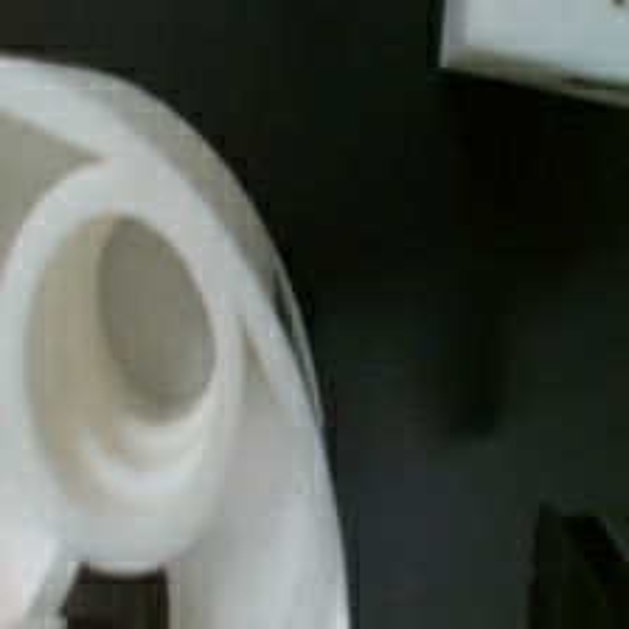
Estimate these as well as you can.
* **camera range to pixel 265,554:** 8.7 centimetres
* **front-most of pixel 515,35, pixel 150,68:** Pixel 515,35
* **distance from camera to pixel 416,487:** 10.0 centimetres
